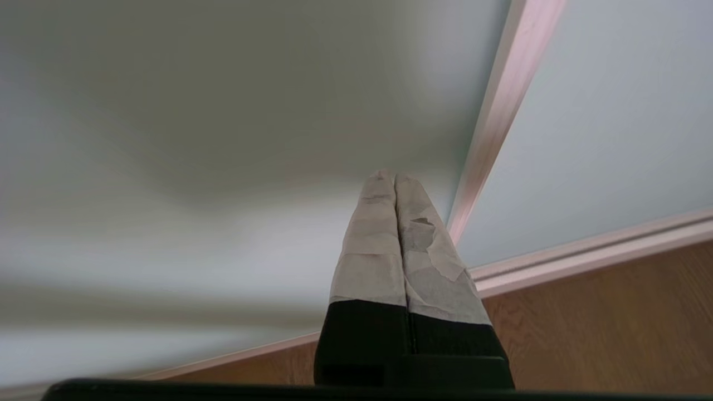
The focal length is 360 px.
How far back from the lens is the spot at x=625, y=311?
708 mm
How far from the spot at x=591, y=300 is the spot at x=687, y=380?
195 mm
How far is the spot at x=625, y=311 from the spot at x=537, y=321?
173 mm
